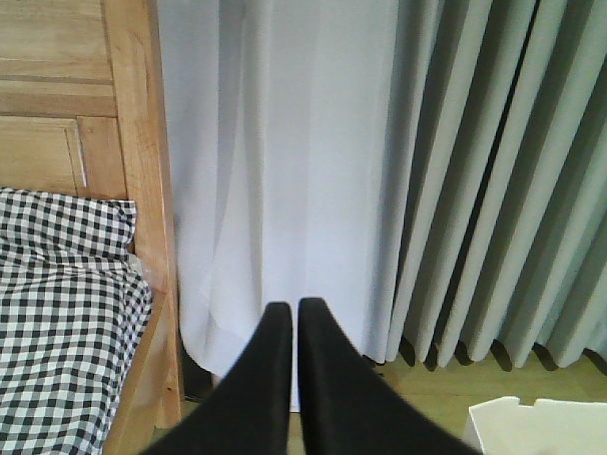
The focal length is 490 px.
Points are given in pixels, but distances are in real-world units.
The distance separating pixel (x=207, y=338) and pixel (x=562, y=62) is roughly 90 cm.
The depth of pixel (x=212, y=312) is 103 cm.
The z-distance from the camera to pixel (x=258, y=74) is 81 cm.
